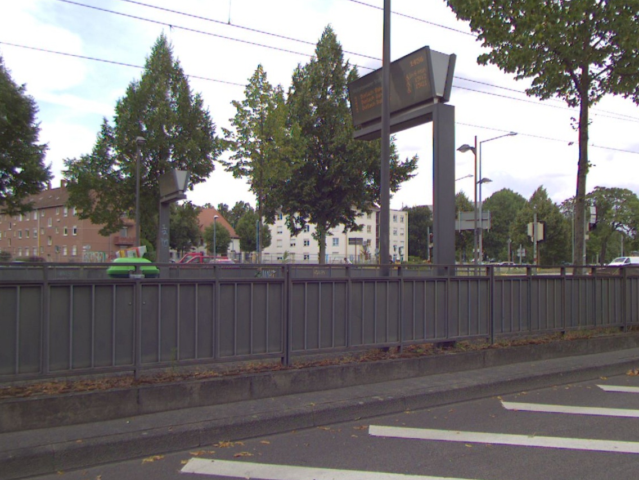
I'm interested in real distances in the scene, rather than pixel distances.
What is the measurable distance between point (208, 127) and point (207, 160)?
9.73ft

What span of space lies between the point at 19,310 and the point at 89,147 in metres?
24.7

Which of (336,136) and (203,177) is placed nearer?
(203,177)

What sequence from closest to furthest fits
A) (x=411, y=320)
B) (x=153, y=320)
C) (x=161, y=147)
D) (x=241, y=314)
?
(x=153, y=320) < (x=241, y=314) < (x=411, y=320) < (x=161, y=147)

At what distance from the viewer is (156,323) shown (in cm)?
468

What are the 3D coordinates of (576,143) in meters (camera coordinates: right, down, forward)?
(3.96, -1.42, 8.61)

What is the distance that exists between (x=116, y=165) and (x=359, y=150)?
41.2ft

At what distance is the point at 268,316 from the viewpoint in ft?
17.1

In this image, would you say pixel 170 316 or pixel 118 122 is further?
pixel 118 122

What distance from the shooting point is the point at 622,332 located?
8.10m

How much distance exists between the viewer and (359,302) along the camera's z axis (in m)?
5.82

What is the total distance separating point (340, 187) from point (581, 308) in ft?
89.9

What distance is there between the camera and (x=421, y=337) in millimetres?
6217

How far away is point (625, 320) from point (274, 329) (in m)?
6.05

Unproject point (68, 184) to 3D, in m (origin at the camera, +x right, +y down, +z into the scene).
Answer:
(-11.50, -2.44, 25.24)

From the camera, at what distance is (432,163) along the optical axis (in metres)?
6.60

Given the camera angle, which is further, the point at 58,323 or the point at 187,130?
the point at 187,130

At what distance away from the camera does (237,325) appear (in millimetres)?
5058

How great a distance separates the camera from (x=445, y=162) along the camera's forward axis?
668 centimetres

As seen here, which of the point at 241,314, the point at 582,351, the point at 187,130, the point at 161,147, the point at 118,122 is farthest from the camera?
the point at 161,147

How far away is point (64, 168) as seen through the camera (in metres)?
27.0

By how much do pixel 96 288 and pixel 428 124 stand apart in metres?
4.16

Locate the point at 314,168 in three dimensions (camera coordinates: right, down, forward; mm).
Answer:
(-331, -3943, 32117)
